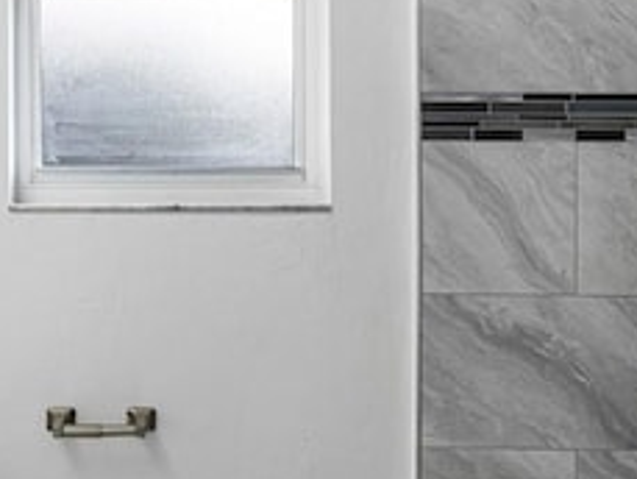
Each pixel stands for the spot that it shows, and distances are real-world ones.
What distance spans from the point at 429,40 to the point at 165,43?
53 centimetres

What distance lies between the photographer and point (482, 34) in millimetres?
1893

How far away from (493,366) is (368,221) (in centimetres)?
36

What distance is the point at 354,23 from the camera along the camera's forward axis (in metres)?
1.89

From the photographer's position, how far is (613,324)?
1.96 meters

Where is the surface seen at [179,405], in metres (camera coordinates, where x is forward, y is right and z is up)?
(1.84, -0.27, -0.33)

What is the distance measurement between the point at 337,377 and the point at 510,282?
371 millimetres

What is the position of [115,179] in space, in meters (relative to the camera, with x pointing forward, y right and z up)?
(1.90, -0.42, 0.12)

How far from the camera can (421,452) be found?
1.89m

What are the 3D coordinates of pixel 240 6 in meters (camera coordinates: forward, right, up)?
(1.98, -0.17, 0.48)

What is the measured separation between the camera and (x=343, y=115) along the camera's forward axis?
189 cm

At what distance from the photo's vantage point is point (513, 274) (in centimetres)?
191

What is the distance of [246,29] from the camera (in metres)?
1.98

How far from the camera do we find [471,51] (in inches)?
74.4

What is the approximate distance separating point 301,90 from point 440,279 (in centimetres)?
48

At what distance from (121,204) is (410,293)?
0.59 meters

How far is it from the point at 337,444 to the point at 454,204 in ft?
1.69

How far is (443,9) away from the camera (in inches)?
73.9
